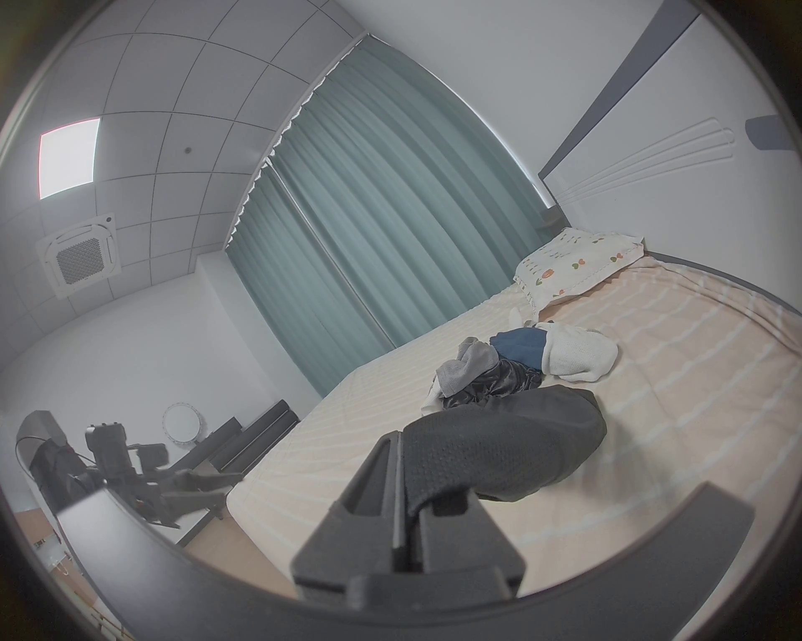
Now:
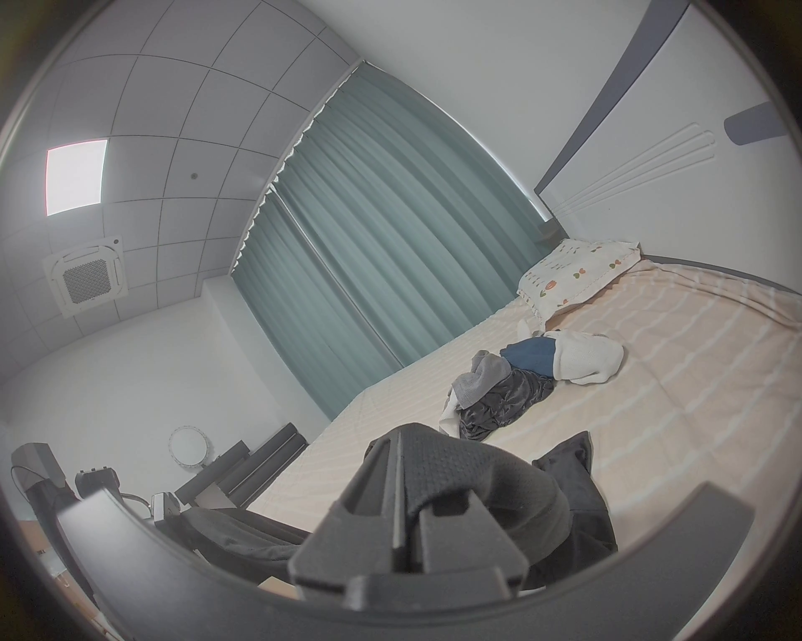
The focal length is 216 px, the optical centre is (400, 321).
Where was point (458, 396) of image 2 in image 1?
[442, 384]
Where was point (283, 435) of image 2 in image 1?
[275, 412]
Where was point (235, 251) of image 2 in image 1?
[229, 227]
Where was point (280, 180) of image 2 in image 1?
[276, 154]
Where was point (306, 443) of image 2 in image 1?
[297, 420]
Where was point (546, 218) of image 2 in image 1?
[549, 204]
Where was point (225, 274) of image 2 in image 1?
[219, 250]
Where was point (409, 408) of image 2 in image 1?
[396, 391]
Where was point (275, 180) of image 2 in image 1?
[271, 154]
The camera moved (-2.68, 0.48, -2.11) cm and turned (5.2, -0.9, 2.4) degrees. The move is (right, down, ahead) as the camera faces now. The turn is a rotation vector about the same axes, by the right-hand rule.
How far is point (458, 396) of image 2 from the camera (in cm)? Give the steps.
In image 1: (442, 384)
Lens distortion: small
Without the rotation = (442, 384) rotated by (-5.2, 0.9, -2.4) degrees = (450, 404)
Disparity in x = 450 - 458 = -8 px, too small to triangulate
Estimated depth ≈ 46.8 cm
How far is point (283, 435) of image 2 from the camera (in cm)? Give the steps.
In image 1: (275, 412)
Lens distortion: too large to triangulate
Estimated depth ≈ 234.1 cm
